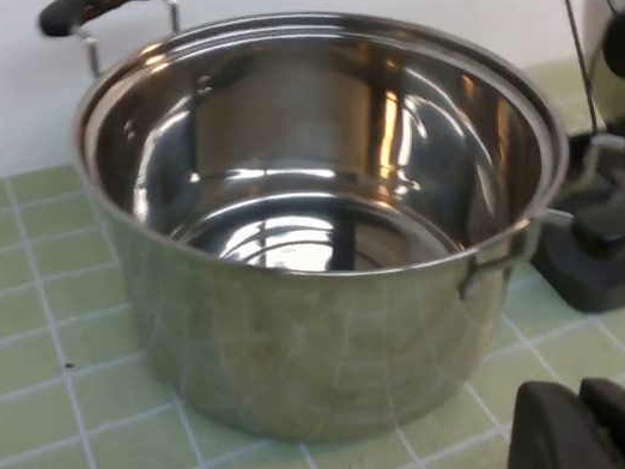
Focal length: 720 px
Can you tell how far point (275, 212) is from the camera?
49.3 cm
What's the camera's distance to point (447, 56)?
42.1 cm
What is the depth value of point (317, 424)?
35.8 cm
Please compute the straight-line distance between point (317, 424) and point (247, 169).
18.9 cm
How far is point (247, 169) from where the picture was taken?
47.9 cm
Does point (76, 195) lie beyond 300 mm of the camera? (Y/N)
Y
